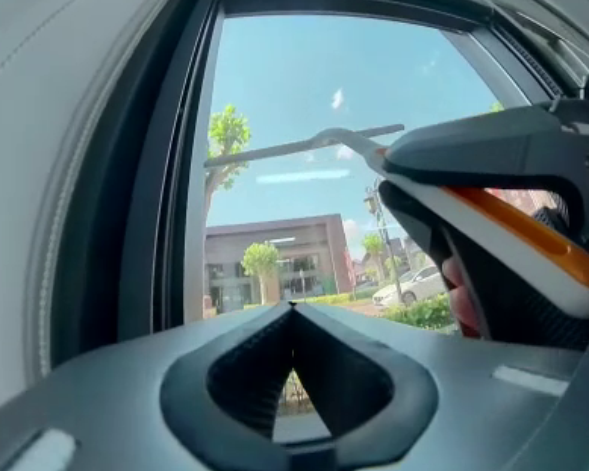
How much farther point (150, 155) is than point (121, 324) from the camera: 3 cm.
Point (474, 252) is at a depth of 7 cm.
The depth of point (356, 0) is 33 cm.
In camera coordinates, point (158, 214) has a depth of 16 cm.
